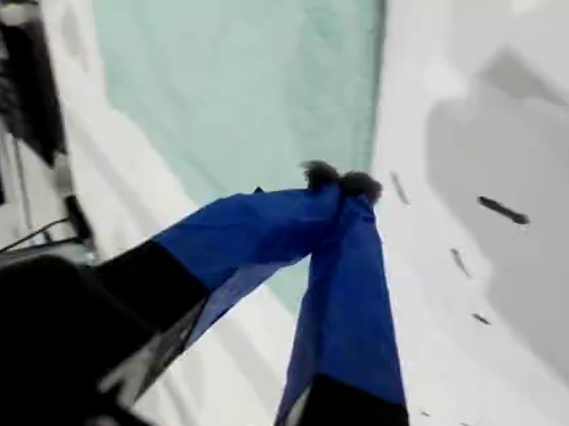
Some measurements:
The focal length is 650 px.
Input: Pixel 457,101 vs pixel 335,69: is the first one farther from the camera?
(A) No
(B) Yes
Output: A
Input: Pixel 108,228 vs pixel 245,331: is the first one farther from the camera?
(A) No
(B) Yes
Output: B
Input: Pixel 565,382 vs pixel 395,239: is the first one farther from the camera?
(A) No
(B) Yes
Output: A
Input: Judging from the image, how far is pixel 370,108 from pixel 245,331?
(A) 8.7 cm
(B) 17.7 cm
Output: B
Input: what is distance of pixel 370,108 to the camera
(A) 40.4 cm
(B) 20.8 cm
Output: B
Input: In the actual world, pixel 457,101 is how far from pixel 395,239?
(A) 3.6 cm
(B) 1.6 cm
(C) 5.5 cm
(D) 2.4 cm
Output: C
